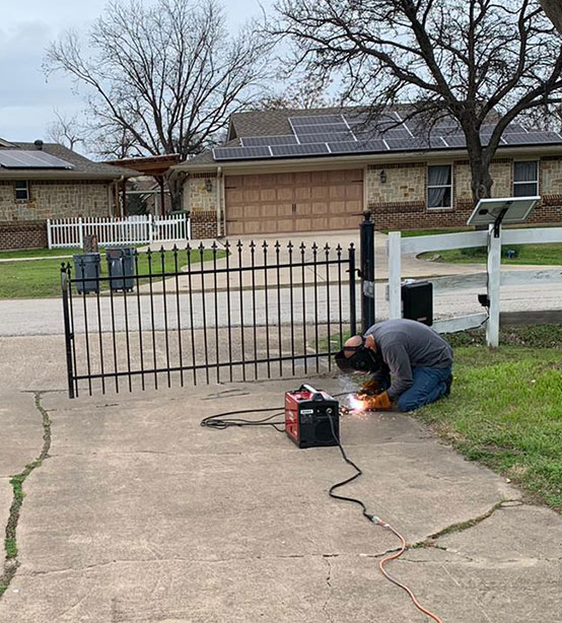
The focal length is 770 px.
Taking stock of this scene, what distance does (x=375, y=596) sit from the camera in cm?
355

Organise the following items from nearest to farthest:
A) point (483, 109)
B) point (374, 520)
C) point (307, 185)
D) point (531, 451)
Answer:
point (374, 520) → point (531, 451) → point (483, 109) → point (307, 185)

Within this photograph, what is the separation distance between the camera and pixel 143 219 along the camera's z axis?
3014 centimetres

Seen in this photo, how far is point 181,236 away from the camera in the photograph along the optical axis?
99.8ft

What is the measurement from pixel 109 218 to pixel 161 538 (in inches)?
1118

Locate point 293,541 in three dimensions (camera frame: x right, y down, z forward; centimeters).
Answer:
(7, 124, 419)

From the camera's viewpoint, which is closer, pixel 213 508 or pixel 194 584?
pixel 194 584

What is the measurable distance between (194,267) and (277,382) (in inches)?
485

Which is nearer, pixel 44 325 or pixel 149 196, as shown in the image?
pixel 44 325

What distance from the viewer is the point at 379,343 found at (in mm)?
6777

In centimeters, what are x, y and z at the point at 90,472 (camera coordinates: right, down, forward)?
(-135, 114, 548)

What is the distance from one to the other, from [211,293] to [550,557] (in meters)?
12.6

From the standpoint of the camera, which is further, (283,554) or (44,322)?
(44,322)

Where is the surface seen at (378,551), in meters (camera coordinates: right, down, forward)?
(0.51, 1.25, 4.03)

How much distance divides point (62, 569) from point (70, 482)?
4.64 ft

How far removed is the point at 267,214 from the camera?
99.8 feet

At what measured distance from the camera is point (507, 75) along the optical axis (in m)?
20.0

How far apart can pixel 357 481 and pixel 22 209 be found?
28.1m

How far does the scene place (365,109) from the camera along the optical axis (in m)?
22.4

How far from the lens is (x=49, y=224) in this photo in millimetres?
30188

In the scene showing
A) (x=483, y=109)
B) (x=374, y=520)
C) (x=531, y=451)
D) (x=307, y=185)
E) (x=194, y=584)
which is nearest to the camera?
(x=194, y=584)

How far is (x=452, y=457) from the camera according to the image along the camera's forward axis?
562cm

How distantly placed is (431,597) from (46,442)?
3829mm
